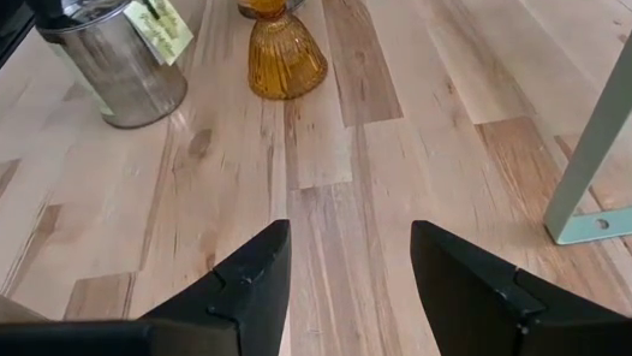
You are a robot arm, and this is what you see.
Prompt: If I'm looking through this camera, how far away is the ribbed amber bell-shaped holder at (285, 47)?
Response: 11.9 in.

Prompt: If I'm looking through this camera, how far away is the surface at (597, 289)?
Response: 7.4 in.

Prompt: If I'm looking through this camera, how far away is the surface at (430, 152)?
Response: 10.2 in.

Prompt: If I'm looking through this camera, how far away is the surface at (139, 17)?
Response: 11.4 in.

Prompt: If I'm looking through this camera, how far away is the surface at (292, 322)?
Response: 8.0 in.

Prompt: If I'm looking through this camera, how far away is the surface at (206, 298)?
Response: 2.5 in.

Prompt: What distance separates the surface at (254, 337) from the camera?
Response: 2.6 in.

